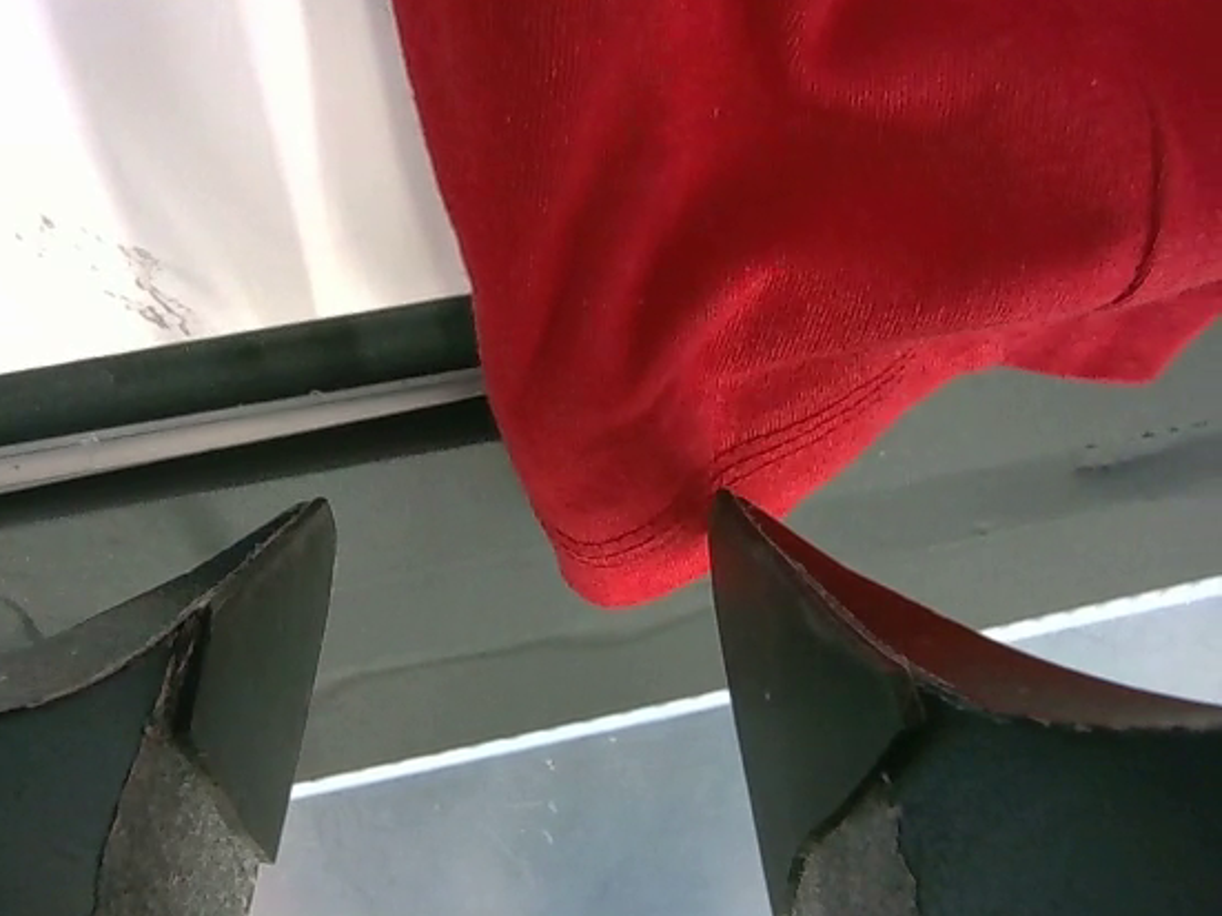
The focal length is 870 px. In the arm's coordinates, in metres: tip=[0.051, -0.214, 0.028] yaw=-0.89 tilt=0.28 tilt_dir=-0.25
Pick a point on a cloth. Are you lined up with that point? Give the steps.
Cloth: pixel (801, 154)
Spot straight below the gripper: (489, 436)
Offset right in the picture ≈ 0.039 m
Offset up in the picture ≈ 0.064 m
Picture right, in the arm's axes = (cos(yaw), sin(yaw)) = (cos(-0.89), sin(-0.89)) = (0.629, -0.777)
Picture up, in the arm's axes = (-sin(yaw), cos(yaw)) = (0.777, 0.629)
Move = offset right × picture right + offset up × picture up = 0.039 × (0.629, -0.777) + 0.064 × (0.777, 0.629) = (0.074, 0.010) m
Goal = tip + move = (0.051, -0.214) + (0.074, 0.010) = (0.125, -0.204) m
Length of the move = √(0.074² + 0.010²) = 0.075 m
Lined up (within 0.02 m)? 0.075 ≥ 0.02, so no
